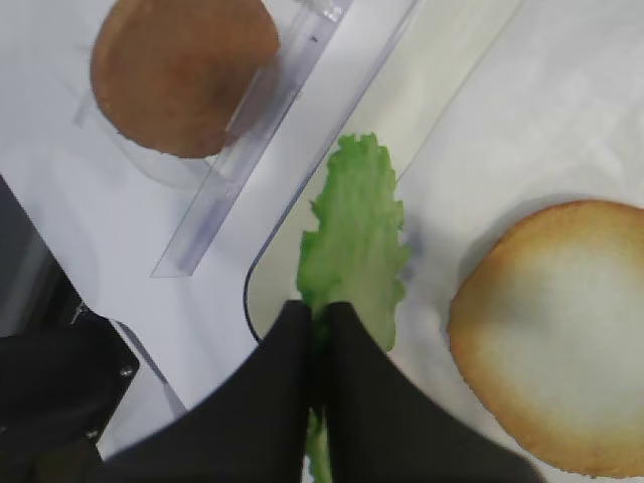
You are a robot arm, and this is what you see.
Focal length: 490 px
- Depth of the spot at pixel (449, 122) from the viewer?
(1) 16.0cm
(2) 22.7cm
- 2
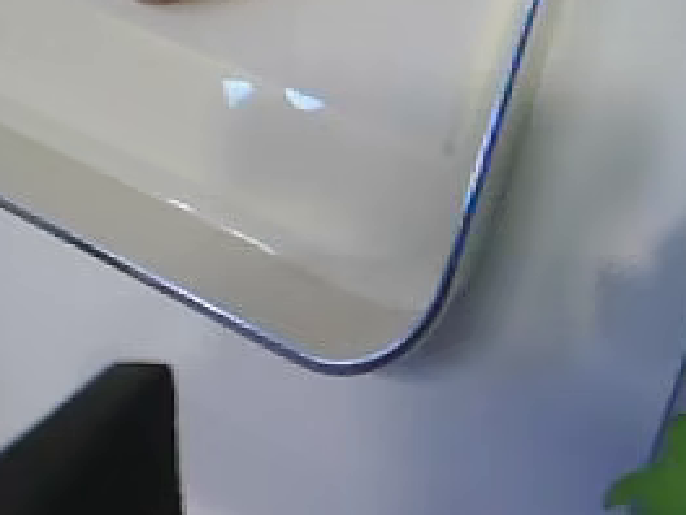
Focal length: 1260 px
- Depth of the spot at pixel (250, 318) from the viewer?
(1) 15.5cm
(2) 28.2cm
- 2
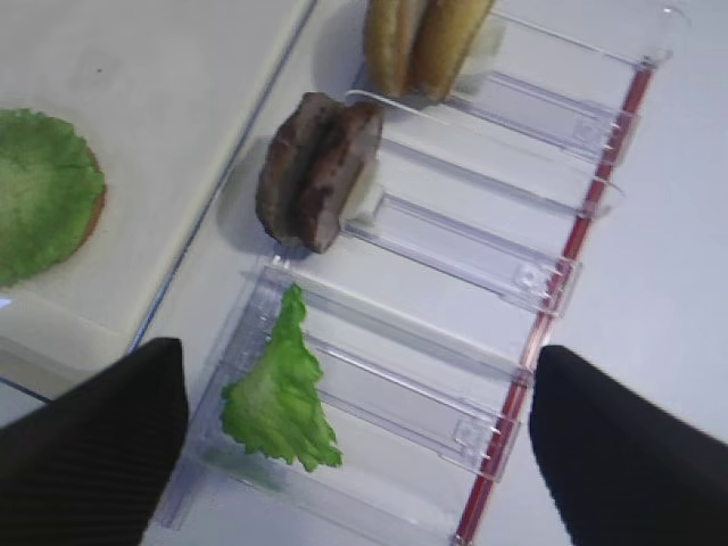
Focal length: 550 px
- Depth of the spot at pixel (656, 465) from the viewer?
(1) 12.1cm
(2) 19.2cm
(3) 7.6cm
- 3
